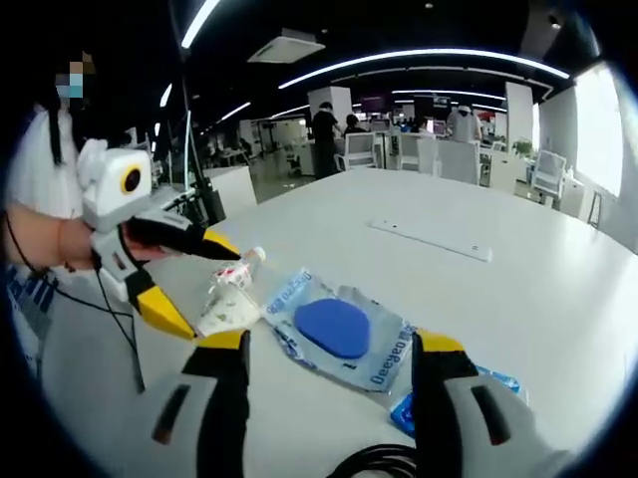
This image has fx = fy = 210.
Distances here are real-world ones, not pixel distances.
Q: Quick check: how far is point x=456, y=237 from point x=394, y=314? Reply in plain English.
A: Measured in 3D, the distance from point x=456, y=237 to point x=394, y=314 is 27.7 cm.
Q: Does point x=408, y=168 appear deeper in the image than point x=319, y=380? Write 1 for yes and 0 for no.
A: 1
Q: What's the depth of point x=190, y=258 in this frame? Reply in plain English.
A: From where the picture was taken, point x=190, y=258 is about 46.7 cm away.
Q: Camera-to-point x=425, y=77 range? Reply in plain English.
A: The photo places point x=425, y=77 at a depth of 385.3 cm.
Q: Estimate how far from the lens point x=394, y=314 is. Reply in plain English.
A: Point x=394, y=314 appears at a camera distance of 25.7 cm.
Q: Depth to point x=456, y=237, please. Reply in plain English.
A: The distance between the camera and point x=456, y=237 comes out to 41.4 cm.
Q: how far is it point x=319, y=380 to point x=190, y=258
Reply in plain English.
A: The vector from point x=319, y=380 to point x=190, y=258 has a length of 45.8 cm.
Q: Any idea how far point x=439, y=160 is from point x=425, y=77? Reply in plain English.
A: The real-world distance between point x=439, y=160 and point x=425, y=77 is approximately 508.8 cm.
